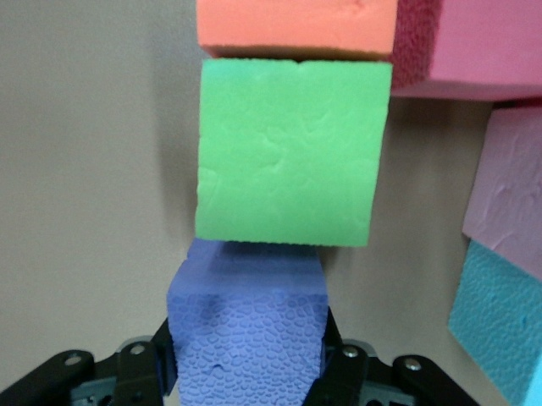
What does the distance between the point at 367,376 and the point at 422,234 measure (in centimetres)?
9.4

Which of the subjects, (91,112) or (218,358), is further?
(91,112)

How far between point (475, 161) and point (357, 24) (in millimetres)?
108

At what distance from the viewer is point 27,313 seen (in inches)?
7.57

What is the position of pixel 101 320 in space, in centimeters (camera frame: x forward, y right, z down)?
(19.3, -10.2, 6.8)

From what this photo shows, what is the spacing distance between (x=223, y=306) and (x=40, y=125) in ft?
0.435

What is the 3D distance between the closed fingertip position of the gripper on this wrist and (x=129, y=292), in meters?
0.077

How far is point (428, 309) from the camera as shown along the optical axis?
0.186m

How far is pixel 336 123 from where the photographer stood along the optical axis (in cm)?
10.2

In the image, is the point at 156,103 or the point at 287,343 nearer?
the point at 287,343

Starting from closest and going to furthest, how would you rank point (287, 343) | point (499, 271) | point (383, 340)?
point (287, 343) < point (499, 271) < point (383, 340)

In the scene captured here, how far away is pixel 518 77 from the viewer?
98 millimetres

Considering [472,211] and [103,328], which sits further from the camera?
[103,328]

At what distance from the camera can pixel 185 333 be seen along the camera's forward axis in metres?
0.118

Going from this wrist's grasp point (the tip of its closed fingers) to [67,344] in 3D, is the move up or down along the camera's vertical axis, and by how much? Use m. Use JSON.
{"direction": "down", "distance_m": 0.022}

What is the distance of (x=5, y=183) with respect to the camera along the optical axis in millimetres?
170

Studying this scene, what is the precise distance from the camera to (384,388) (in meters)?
0.103

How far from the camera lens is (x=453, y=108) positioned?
0.512ft

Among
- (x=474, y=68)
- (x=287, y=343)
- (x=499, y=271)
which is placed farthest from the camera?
(x=499, y=271)

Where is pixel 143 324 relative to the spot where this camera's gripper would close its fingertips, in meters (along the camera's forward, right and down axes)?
(0.028, -0.066, 0.007)

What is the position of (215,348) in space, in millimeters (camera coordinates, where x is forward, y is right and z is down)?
(119, -21, 52)

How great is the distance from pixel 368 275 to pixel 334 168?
0.096m

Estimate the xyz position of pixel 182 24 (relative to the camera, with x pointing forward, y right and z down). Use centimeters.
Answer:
(14.8, -4.1, -8.3)

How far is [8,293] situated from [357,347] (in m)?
0.198

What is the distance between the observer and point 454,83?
0.103 metres

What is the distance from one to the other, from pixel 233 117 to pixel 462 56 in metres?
0.071

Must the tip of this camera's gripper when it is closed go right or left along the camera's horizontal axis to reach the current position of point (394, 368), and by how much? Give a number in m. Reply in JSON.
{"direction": "right", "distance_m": 0.050}
